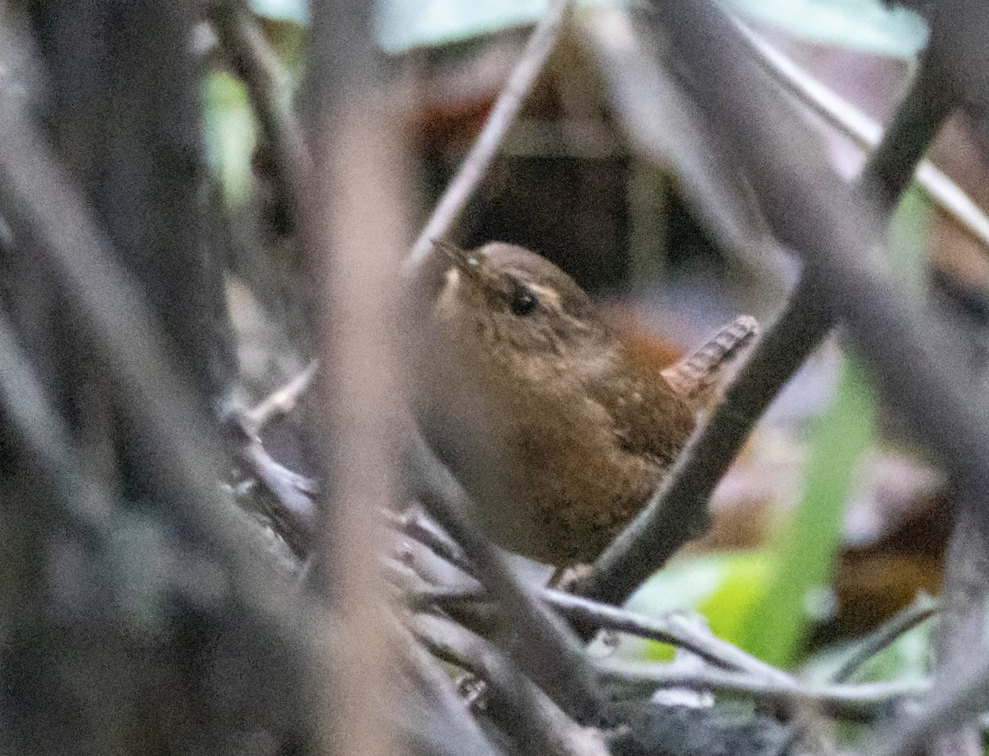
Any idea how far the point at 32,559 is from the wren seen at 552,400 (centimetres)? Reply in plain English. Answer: Close to 25.4 cm.
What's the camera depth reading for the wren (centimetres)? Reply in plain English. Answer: It's roughly 57.3 cm from the lens.
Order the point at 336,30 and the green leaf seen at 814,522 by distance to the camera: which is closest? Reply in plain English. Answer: The point at 336,30.
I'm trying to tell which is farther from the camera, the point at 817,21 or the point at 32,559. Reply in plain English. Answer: The point at 817,21.
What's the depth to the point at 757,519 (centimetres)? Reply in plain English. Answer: The depth is 83.7 cm.
